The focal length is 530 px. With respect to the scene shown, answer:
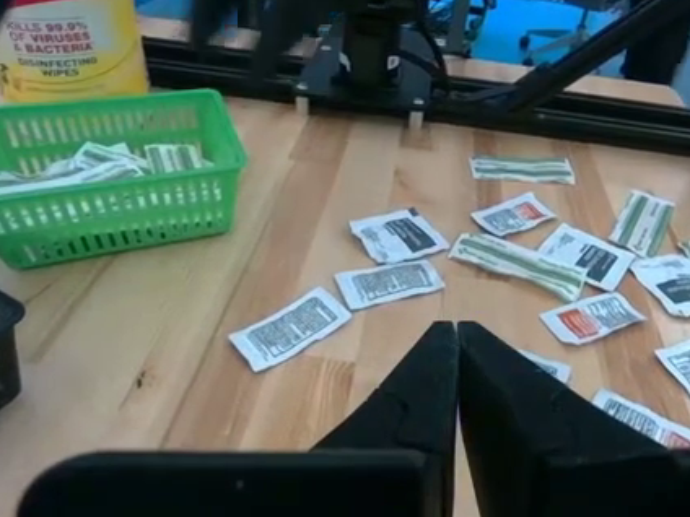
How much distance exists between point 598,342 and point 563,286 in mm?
45

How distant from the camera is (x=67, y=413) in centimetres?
25.9

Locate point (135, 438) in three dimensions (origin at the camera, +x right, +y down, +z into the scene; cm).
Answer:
(-9.3, 8.1, 25.0)

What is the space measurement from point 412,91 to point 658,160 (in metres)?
0.242

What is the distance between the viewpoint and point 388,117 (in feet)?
1.660

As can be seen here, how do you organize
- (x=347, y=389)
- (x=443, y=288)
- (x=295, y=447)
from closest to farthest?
1. (x=295, y=447)
2. (x=347, y=389)
3. (x=443, y=288)

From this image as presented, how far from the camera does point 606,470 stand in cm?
4.2

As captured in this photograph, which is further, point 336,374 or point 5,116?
point 5,116

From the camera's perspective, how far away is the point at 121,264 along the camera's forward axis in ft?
1.115

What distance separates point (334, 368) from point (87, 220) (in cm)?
16.6

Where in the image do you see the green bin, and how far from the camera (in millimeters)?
(93, 166), 371 millimeters

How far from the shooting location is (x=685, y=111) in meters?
0.495

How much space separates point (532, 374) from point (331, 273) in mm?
262

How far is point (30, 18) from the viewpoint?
383mm

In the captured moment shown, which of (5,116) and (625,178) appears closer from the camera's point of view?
(5,116)

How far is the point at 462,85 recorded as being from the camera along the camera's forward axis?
52.4 cm

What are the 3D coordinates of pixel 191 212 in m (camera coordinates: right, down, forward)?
(-0.093, -0.029, 0.338)

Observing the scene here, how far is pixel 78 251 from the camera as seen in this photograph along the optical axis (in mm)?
333
